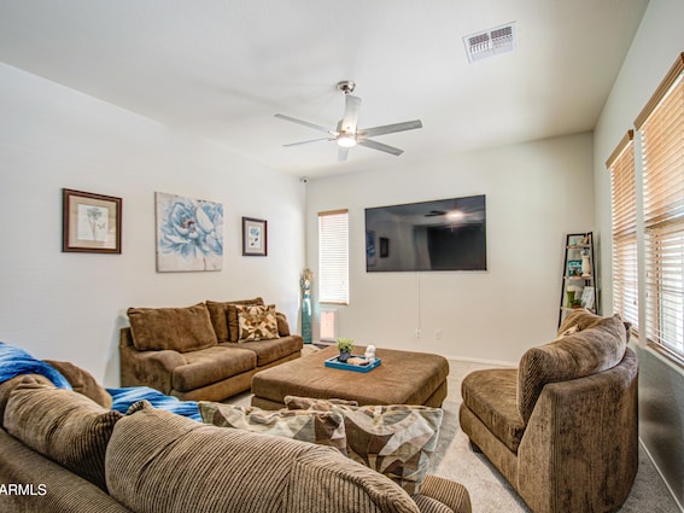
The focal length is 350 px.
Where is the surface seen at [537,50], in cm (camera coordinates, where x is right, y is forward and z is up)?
(137, 243, 144)

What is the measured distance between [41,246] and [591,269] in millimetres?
5118

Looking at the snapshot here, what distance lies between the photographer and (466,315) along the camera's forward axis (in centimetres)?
460

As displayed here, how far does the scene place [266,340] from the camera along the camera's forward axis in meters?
4.03

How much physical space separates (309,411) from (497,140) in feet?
13.7

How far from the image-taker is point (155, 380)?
9.83 feet

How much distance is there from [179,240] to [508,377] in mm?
3454

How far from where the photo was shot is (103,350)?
3171 millimetres

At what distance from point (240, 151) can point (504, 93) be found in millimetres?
3145

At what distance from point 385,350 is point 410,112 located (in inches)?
92.0

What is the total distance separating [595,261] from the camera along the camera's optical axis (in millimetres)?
3806

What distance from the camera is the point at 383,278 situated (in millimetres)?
5260

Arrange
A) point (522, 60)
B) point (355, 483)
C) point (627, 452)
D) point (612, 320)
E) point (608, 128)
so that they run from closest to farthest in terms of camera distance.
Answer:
1. point (355, 483)
2. point (627, 452)
3. point (612, 320)
4. point (522, 60)
5. point (608, 128)

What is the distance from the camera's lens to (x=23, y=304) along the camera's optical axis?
2683 millimetres

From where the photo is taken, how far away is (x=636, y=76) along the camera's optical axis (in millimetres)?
2346

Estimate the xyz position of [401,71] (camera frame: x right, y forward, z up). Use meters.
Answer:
(0.46, 2.69, 1.42)

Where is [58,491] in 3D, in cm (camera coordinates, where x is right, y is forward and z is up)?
(-67, 84, -56)

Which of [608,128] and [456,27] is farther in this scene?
[608,128]

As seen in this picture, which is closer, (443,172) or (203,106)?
(203,106)

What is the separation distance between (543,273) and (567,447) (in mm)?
3020

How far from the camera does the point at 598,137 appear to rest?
11.9 ft

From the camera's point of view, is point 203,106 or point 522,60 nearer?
point 522,60

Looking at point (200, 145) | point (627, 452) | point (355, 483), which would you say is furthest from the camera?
point (200, 145)
